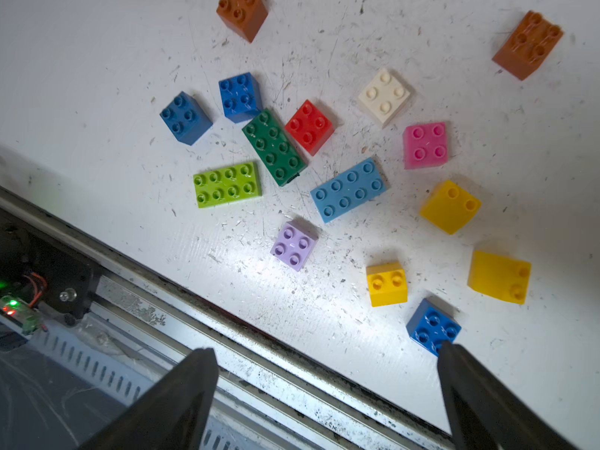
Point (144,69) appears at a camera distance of two hundred seventy-eight millimetres.
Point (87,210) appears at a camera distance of two hundred ninety-six millimetres.
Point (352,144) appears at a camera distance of two hundred thirty-eight millimetres.
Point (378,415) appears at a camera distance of two hundred thirty-seven millimetres.
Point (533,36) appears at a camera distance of one hundred eighty-two millimetres.
